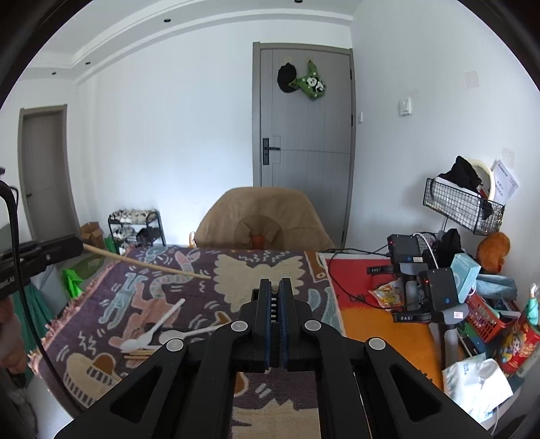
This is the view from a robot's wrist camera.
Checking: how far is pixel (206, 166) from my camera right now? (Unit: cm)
176.4 centimeters
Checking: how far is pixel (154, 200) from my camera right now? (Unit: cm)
191.5 centimeters
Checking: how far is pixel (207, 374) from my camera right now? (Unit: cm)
5.2 centimeters
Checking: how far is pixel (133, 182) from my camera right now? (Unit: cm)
183.6 centimeters
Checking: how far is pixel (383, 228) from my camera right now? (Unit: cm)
116.7 centimeters
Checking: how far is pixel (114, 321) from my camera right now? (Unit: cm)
35.2 centimeters
